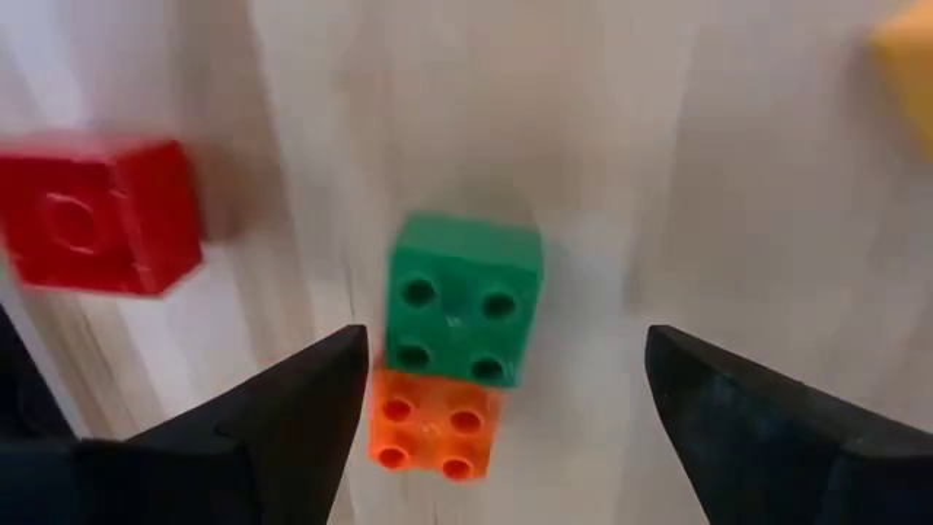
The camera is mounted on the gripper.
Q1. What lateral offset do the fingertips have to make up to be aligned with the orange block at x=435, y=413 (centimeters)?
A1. Lining my fingers up with the orange block at x=435, y=413 takes a sideways move of 1.8 cm to the left.

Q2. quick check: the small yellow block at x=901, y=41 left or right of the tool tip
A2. Relative to the end effector, the small yellow block at x=901, y=41 falls on the right.

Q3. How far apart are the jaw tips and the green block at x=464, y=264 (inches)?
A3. The separation between the fingertips and the green block at x=464, y=264 measures 1.1 in.

